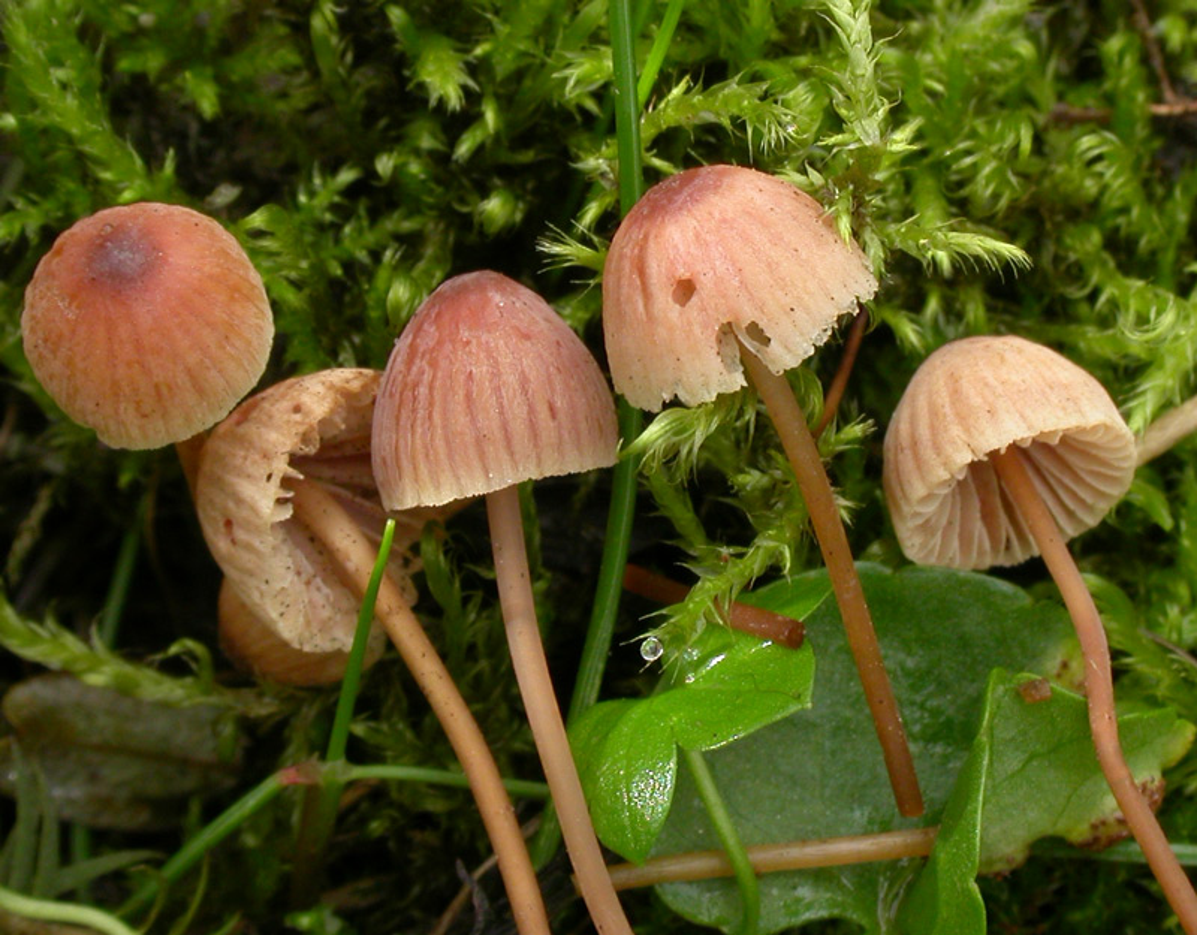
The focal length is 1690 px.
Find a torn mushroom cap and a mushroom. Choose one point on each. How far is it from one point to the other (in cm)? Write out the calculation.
Torn mushroom cap: at (262, 504), depth ≈ 10.3 cm
Mushroom: at (738, 328), depth ≈ 9.6 cm
Difference across the image ≈ 3.0 cm
Depth difference = 10.3 - 9.6 = 0.7 cm
Straight-line distance = sqrt(difference across the image^2 + depth difference^2) = sqrt(3.0^2 + 0.7^2) = 3.1 cm
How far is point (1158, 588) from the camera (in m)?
0.121
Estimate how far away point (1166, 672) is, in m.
0.114
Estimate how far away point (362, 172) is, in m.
0.123
